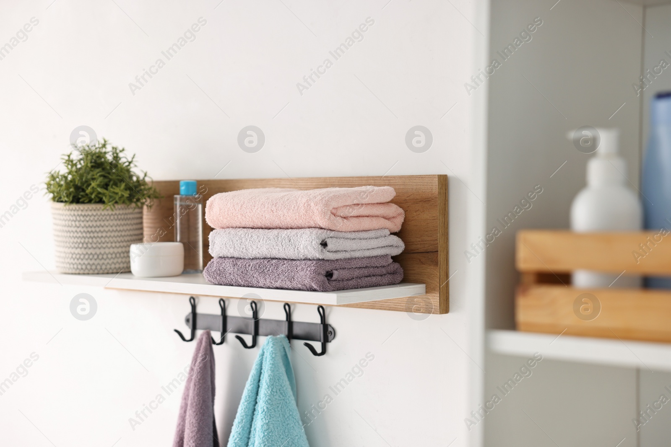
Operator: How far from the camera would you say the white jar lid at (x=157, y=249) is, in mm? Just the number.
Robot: 1364
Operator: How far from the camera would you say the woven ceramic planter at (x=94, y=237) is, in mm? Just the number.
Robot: 1400
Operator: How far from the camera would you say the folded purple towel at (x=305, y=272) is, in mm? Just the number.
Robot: 1150
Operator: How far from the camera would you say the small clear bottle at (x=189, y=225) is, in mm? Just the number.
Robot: 1450
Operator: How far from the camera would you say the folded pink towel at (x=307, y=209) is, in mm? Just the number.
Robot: 1162
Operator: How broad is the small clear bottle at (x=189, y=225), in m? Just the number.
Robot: 0.044
